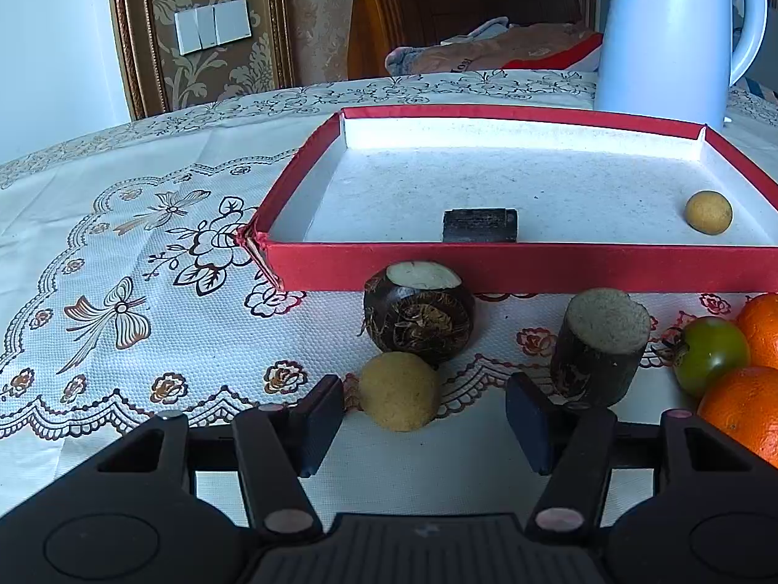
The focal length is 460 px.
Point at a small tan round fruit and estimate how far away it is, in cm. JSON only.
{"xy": [397, 391], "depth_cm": 14.7}
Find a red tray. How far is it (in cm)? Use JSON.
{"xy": [522, 130], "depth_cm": 34.9}
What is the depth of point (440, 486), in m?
0.139
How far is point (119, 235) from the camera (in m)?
0.274
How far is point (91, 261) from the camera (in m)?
0.249
